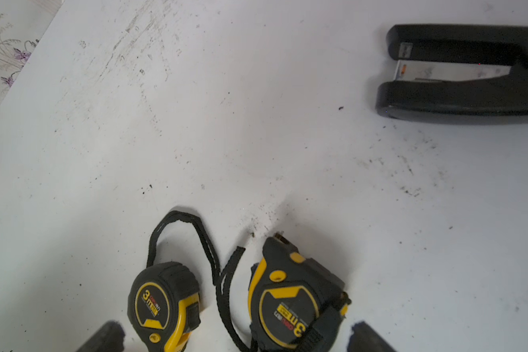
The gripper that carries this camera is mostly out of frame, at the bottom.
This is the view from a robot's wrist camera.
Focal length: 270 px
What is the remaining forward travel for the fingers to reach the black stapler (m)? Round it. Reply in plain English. In the gripper's forward direction, the gap from the tips to the black stapler measures 0.10 m.
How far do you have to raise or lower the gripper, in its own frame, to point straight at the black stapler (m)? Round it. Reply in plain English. In the tool frame, the up-or-down offset from the tool line to the black stapler is 0.07 m up.
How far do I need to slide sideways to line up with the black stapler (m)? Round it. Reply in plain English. The left/right gap between the gripper fingers and the black stapler measures 0.13 m right.
